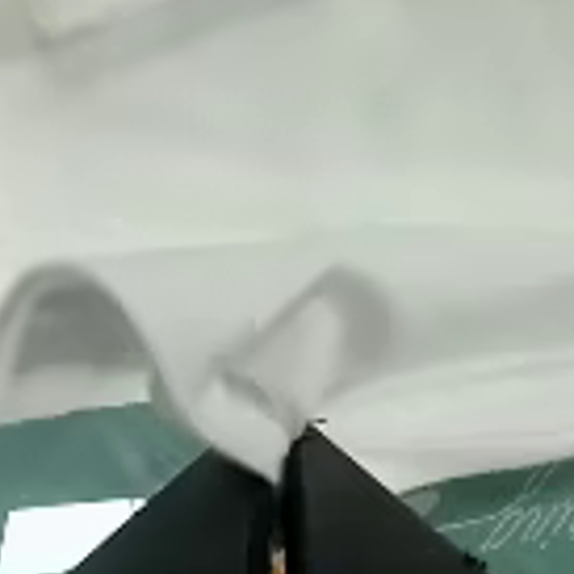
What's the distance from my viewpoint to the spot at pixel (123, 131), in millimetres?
227 mm
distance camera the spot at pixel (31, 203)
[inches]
8.6 in
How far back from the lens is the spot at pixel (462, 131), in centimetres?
28.9 cm
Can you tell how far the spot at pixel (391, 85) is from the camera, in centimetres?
26.9 cm
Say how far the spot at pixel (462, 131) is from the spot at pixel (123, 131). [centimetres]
10.7 cm
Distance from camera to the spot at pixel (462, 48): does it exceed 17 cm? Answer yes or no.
yes
